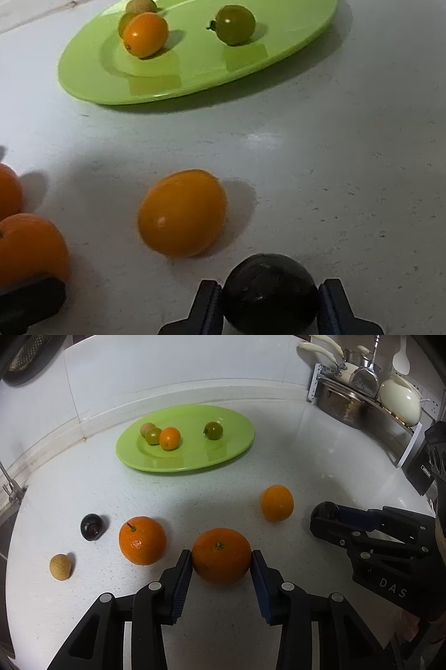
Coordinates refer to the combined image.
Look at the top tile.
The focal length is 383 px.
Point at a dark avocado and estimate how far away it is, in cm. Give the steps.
Position in the image: (270, 303)
Edge pixels: (221, 296), (319, 296)
Apparent size = 319 − 221 = 98 px
Real size ≈ 3.0 cm
Depth = focal length × real size / apparent size = 383 × 3.0 / 98 = 11.7 cm
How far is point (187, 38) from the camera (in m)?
0.264
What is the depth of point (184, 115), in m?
0.212
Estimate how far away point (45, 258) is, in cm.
13.2
